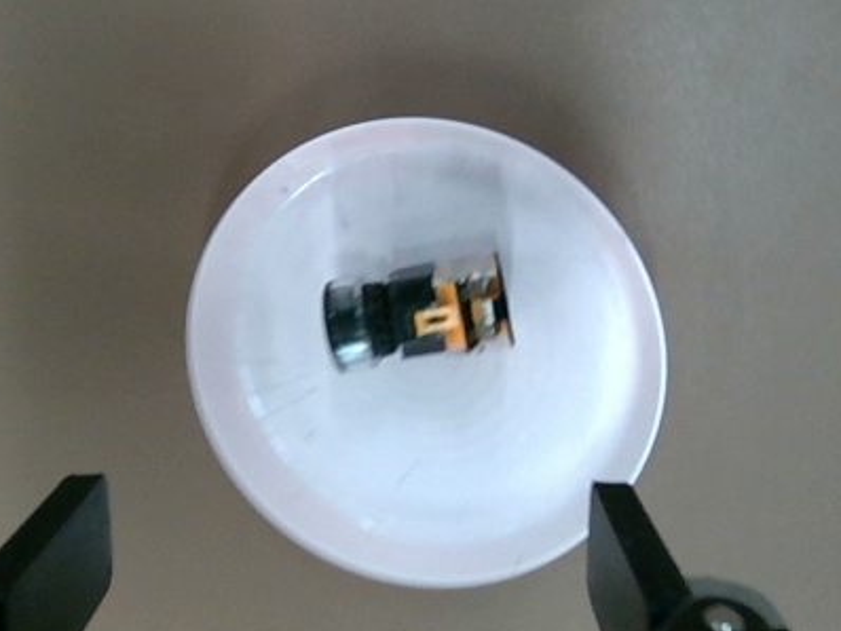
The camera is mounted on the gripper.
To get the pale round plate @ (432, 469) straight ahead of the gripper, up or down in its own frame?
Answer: down
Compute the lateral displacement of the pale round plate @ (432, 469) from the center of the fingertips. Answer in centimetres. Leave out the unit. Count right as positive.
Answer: 2.1
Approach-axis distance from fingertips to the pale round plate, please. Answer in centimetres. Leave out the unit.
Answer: 16.3
